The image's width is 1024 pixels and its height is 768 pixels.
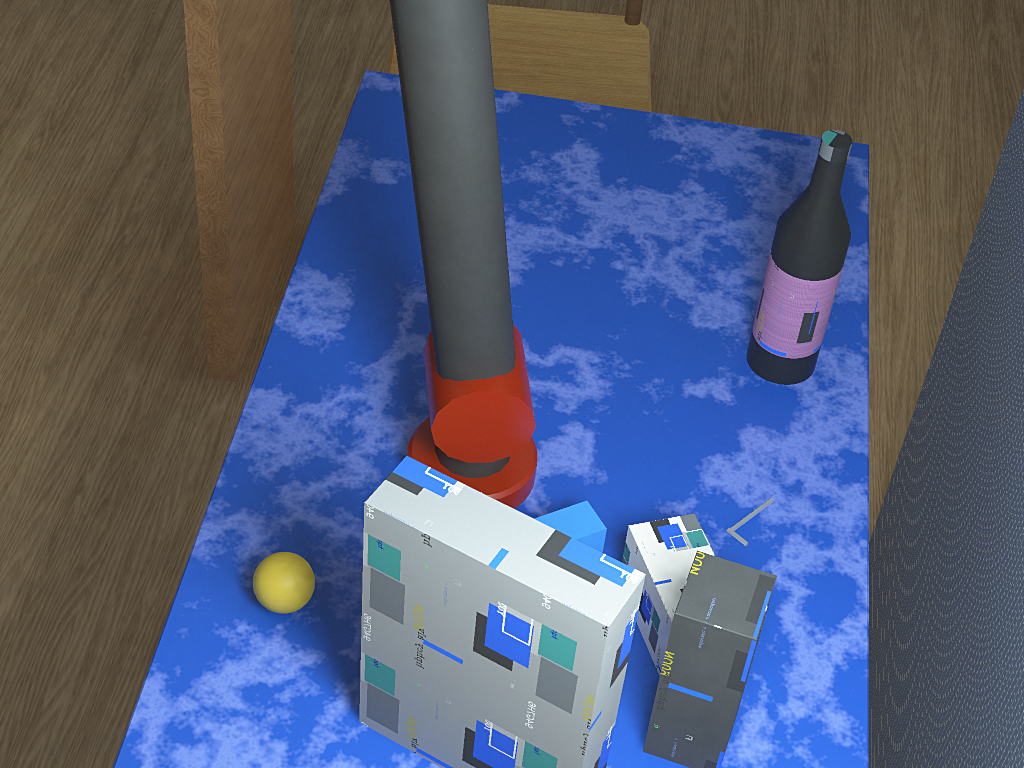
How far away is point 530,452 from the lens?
1.74 metres

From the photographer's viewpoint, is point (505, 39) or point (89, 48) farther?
point (89, 48)

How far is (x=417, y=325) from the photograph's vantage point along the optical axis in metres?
1.91

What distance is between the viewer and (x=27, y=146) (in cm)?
341.0

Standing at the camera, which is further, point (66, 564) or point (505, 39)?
point (505, 39)

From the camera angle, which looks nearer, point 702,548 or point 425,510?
point 425,510

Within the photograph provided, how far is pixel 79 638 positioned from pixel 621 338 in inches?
43.64

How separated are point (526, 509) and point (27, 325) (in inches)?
62.88

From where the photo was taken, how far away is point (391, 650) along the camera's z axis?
1444 millimetres

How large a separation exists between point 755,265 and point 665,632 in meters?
0.60

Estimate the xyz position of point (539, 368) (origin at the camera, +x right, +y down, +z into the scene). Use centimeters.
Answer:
(3.0, -1.7, 187.7)

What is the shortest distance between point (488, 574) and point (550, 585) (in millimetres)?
49

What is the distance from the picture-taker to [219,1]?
8.126 feet

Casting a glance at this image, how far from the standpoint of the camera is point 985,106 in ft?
12.30

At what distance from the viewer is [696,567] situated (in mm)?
1438

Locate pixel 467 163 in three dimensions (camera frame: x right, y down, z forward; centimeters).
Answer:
(-3.7, -18.1, 143.6)

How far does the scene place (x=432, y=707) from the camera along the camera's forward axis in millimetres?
1464
